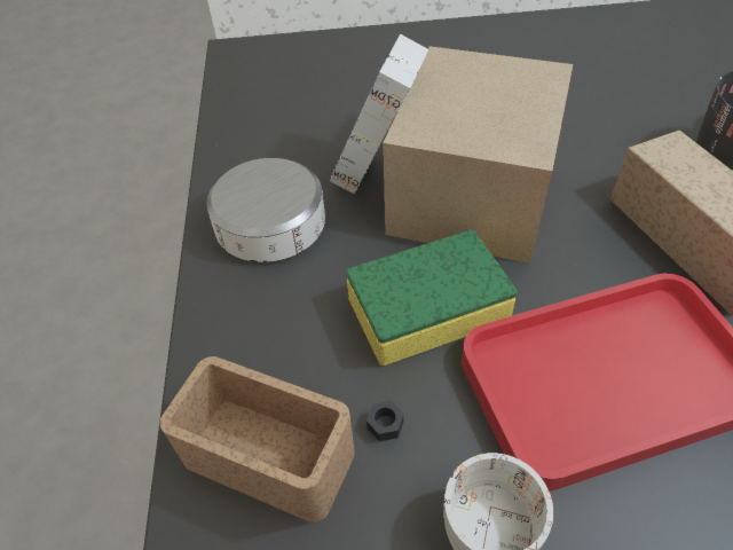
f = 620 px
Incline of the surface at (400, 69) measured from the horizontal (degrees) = 23
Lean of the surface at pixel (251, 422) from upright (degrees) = 90
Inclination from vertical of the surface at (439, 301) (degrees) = 90
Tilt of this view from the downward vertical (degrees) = 41
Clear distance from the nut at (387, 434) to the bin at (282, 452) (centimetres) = 1.3
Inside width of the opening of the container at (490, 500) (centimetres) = 4.6
